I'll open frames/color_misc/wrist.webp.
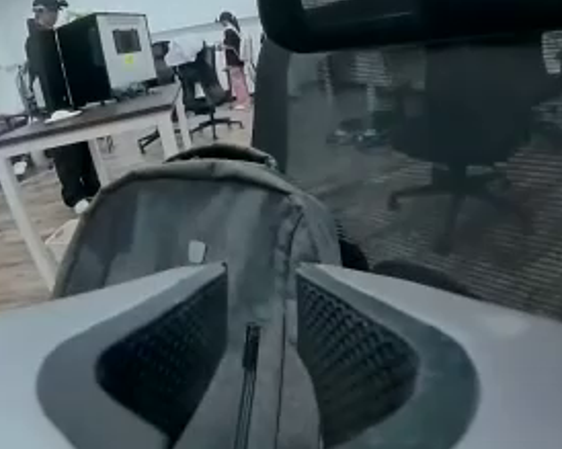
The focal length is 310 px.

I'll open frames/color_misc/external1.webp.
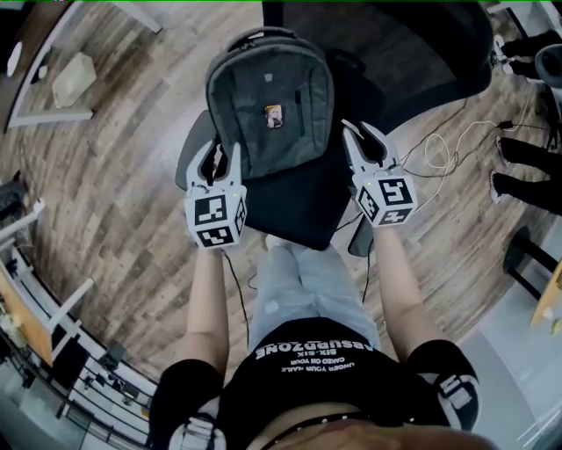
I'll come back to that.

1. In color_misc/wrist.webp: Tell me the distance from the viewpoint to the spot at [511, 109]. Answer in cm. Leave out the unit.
19.1
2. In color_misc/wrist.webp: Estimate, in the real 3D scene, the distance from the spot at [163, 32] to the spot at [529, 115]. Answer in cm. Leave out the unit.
529.2
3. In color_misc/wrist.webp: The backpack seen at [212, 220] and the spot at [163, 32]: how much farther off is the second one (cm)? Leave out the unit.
372.9
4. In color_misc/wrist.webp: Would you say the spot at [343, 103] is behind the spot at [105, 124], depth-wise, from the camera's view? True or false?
False
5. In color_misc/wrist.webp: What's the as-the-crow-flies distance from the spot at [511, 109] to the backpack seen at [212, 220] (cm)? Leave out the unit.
28.9
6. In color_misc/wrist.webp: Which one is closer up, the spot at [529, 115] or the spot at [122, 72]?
spot at [529, 115]
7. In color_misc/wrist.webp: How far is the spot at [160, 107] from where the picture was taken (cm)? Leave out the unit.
103.3
